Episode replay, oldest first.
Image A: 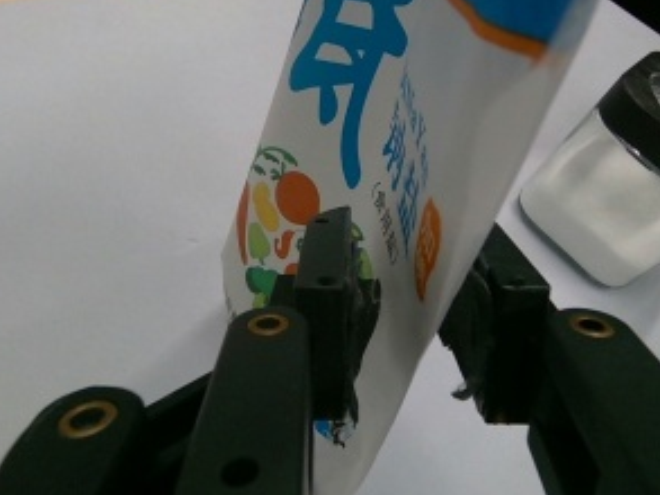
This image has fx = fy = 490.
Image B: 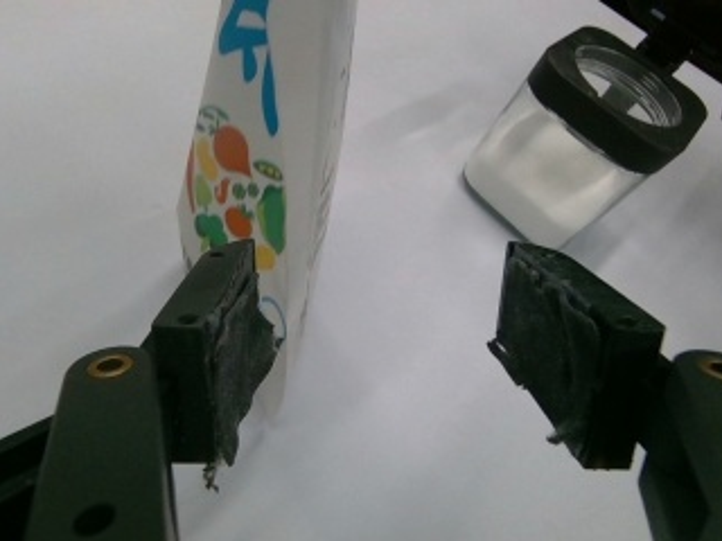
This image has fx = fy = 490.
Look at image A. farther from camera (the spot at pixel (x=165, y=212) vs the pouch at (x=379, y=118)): spot at pixel (x=165, y=212)
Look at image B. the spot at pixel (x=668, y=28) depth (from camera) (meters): 0.253
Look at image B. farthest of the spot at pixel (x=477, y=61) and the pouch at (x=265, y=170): spot at pixel (x=477, y=61)
